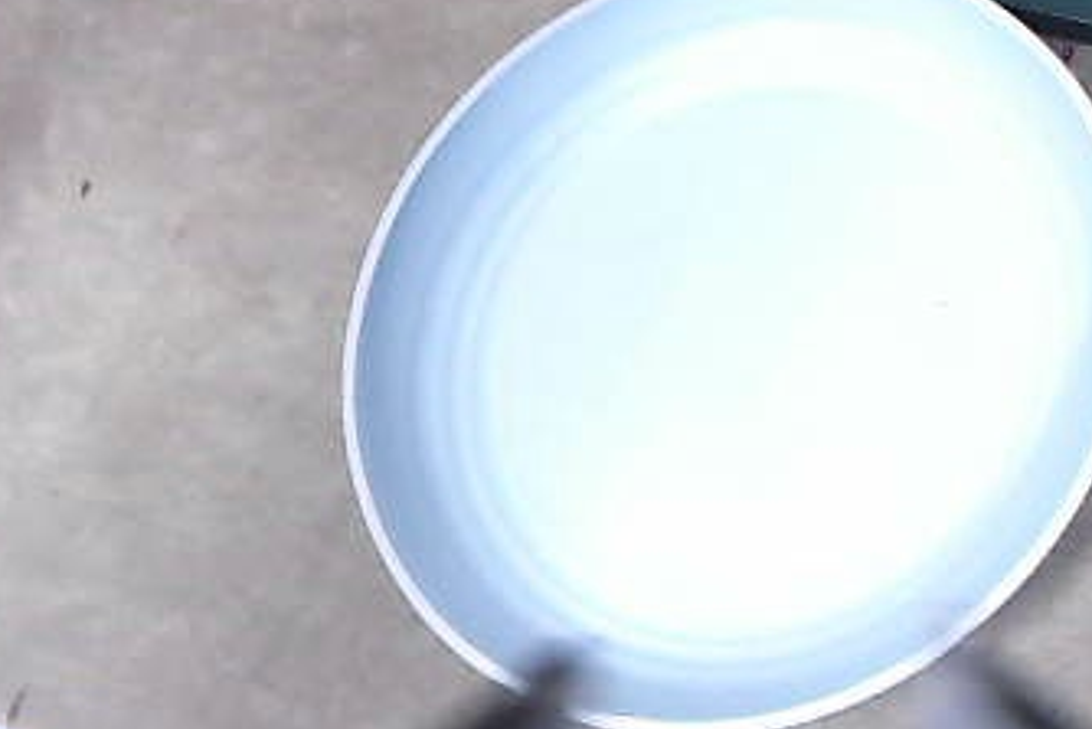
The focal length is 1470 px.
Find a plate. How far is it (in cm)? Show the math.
Pixel: (743, 328)
Endpoints: (444, 637), (1038, 43)
Apparent size = sqrt((1038 - 444)^2 + (637 - 43)^2) = 840 px
Physical size ≈ 19.8 cm
Distance = focal length * physical size / apparent size = 1470 * 19.8 / 840 = 34.6 cm
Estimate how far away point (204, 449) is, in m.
0.41
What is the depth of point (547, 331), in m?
0.39
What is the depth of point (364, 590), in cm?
38.3
